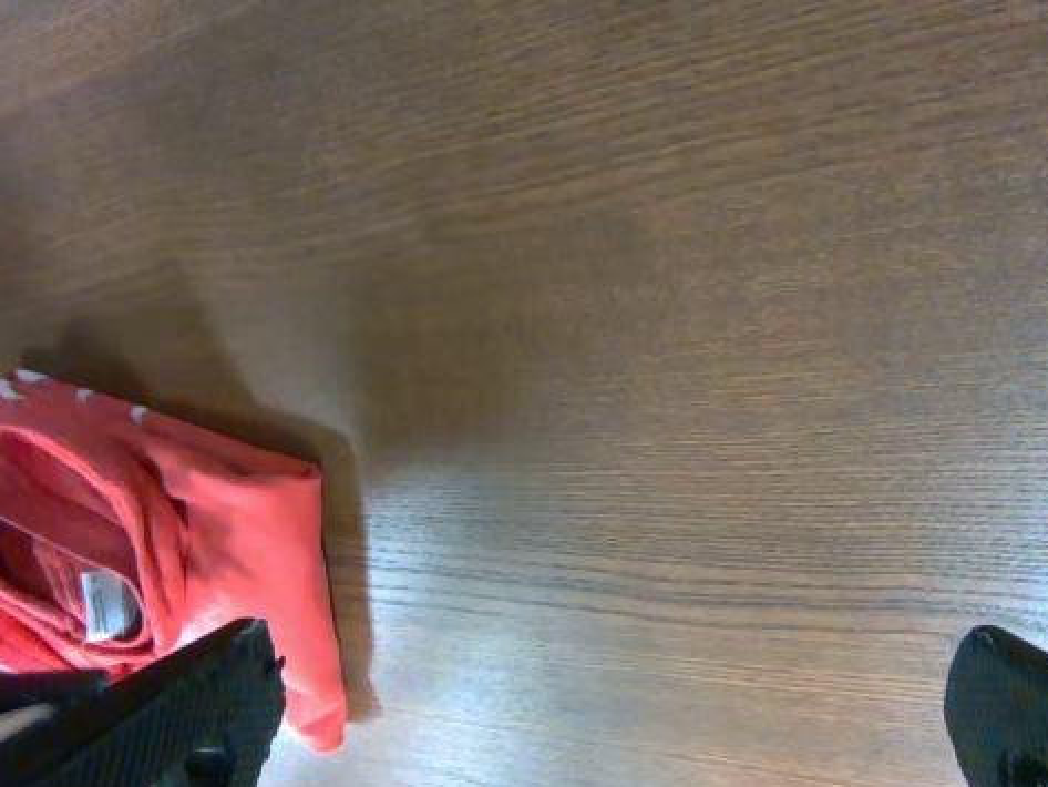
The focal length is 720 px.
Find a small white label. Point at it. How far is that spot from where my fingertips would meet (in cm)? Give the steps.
Where the fingertips would meet: at (612, 661), depth ≈ 9.5 cm
Small white label: at (111, 606), depth ≈ 34.7 cm
Forward = object depth - fingertip depth = 34.7 - 9.5 = 25.2 cm
Right of the fingertips ≈ -24.4 cm
Down from the fingertips ≈ 6.7 cm
Total distance = √(forward² + right² + down²) = √(25.2² + (-24.4)² + 6.7²) = 35.7 cm
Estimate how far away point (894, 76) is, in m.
0.214
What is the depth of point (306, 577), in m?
0.348
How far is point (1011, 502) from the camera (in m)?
0.238
